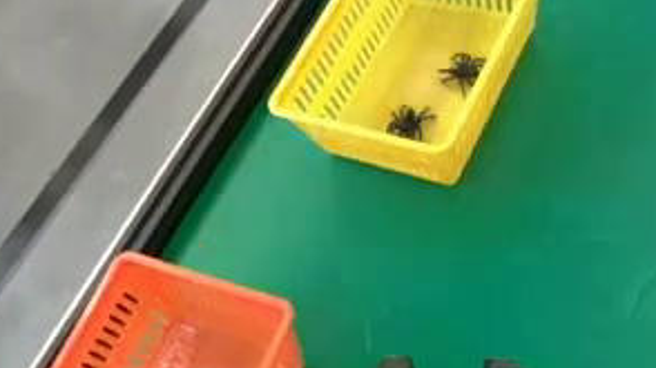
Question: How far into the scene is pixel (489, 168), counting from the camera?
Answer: The depth at pixel (489, 168) is 41.1 centimeters.

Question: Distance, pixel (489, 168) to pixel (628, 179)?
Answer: Taking depth into account, pixel (489, 168) and pixel (628, 179) are 7.6 centimeters apart.

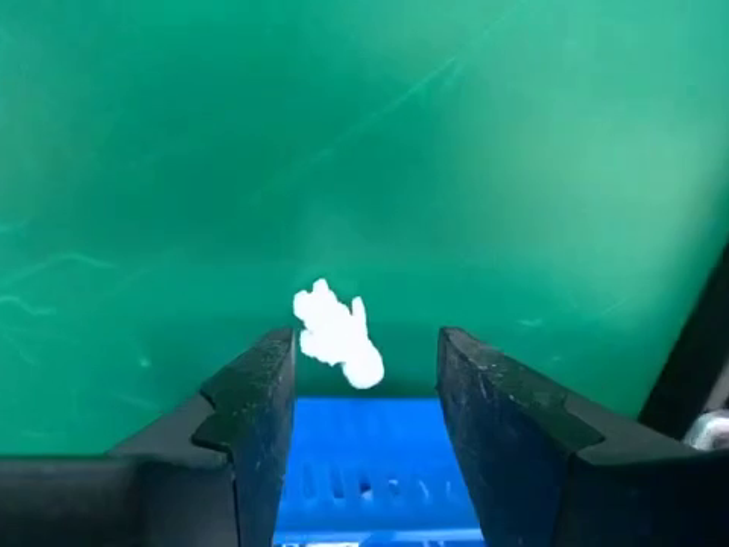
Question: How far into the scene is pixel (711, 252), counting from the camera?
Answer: The depth at pixel (711, 252) is 15.9 centimeters.

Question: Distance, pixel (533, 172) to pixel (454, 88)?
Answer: Taking depth into account, pixel (533, 172) and pixel (454, 88) are 3.3 centimeters apart.

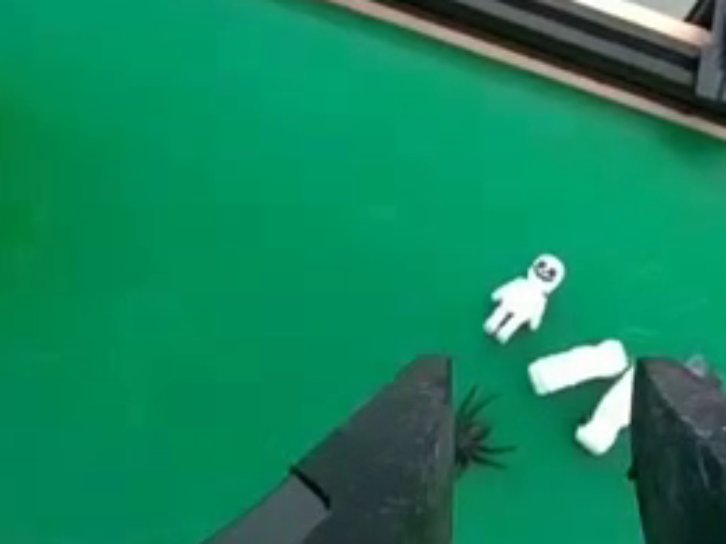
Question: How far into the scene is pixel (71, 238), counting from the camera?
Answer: The depth at pixel (71, 238) is 32.9 centimeters.

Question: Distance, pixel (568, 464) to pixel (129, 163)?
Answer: Taking depth into account, pixel (568, 464) and pixel (129, 163) are 18.8 centimeters apart.

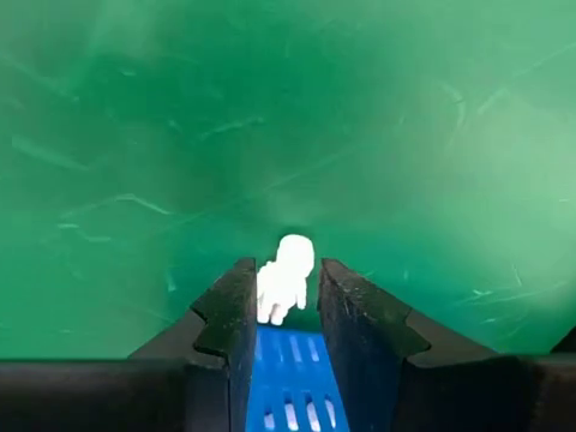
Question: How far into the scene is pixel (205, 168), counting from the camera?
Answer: The depth at pixel (205, 168) is 11.3 centimeters.

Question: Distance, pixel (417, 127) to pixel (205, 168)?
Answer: Taking depth into account, pixel (417, 127) and pixel (205, 168) are 6.2 centimeters apart.

